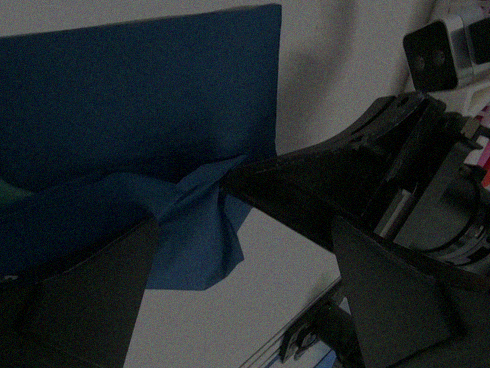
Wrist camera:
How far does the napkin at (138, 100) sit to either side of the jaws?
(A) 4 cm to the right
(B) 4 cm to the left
(B) 4 cm to the left
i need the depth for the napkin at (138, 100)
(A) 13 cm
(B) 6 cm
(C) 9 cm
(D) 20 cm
(A) 13 cm
